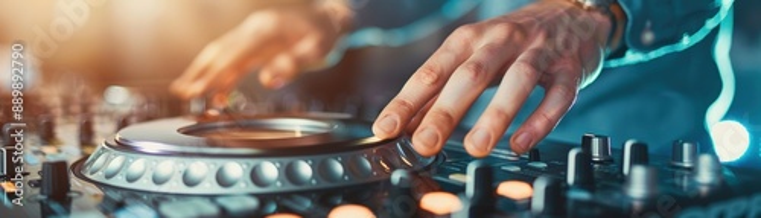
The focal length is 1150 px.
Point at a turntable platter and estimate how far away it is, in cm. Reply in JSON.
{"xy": [247, 156], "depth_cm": 60.3}
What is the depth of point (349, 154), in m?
0.623
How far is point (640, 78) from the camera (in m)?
0.787
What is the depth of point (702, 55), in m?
0.735
